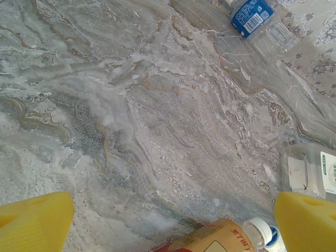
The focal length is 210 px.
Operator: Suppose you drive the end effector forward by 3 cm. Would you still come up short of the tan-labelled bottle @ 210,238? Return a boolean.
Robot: True
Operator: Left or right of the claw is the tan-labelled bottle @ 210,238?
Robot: right
